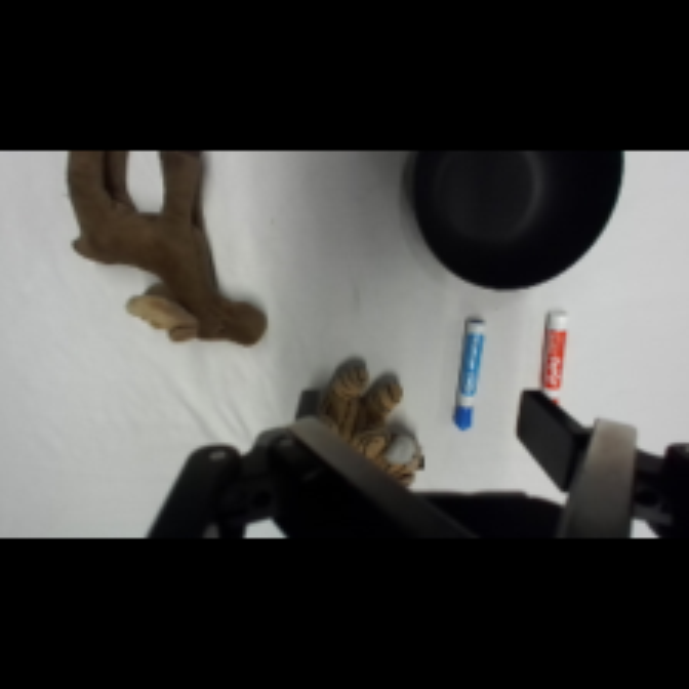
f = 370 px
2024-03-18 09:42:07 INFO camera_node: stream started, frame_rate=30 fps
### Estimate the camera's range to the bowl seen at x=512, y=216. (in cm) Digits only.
37.3

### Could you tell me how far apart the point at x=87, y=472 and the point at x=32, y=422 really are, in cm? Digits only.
8.0

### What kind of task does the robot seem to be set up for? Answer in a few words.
Picking up tabletop objects

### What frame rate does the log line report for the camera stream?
The log line reports a frame rate of 30 fps.

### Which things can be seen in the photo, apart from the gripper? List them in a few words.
black bowl, two markers, brown plush toy, striped plush toy

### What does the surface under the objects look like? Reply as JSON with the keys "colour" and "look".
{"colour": "white", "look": "cloth-like, slightly wrinkled"}

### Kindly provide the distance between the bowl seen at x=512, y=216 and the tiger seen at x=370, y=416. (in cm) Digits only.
25.1

